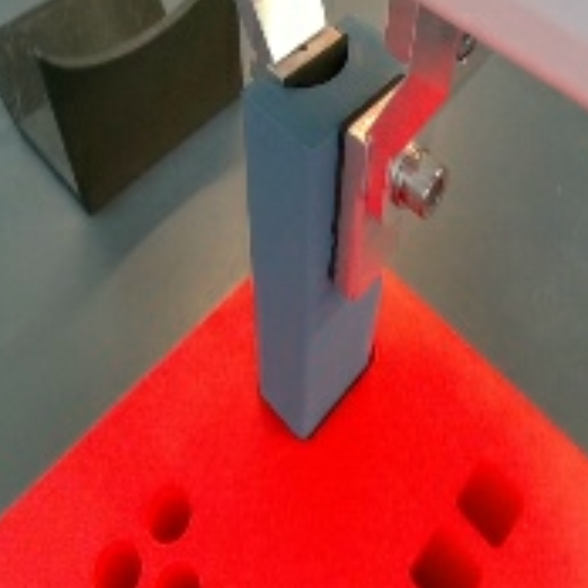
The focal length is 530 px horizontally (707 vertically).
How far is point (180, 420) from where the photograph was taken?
18.6cm

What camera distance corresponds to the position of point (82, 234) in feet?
0.970

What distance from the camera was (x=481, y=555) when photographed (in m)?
0.163

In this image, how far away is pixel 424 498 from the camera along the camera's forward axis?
173mm

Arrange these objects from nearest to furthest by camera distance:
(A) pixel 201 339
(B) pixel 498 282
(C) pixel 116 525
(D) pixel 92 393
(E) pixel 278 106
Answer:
(E) pixel 278 106
(C) pixel 116 525
(A) pixel 201 339
(D) pixel 92 393
(B) pixel 498 282

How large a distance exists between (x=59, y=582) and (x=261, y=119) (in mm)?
123

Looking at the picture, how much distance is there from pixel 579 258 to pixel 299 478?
20.0 cm

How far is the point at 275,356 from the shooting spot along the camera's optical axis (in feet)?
0.564

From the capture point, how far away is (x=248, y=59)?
1.229ft

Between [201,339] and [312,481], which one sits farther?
[201,339]

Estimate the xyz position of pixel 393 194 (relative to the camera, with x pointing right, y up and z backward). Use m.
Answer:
(0.022, 0.016, -0.116)

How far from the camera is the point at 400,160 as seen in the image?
0.372 feet

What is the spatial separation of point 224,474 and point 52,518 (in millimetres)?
57

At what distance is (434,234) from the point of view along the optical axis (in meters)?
0.296

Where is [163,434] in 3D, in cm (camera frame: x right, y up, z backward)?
(-4.6, -3.7, -18.4)

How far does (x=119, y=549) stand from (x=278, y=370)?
0.068 meters

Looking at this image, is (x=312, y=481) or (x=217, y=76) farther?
(x=217, y=76)

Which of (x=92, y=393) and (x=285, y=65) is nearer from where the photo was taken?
(x=285, y=65)

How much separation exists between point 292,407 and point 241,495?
28 millimetres

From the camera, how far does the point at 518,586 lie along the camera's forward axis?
0.520ft

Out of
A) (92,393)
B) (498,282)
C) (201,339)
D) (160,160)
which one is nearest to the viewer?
(201,339)

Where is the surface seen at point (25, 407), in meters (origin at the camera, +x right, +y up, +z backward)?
(-0.125, -0.040, -0.244)

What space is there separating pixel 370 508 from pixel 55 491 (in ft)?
0.343
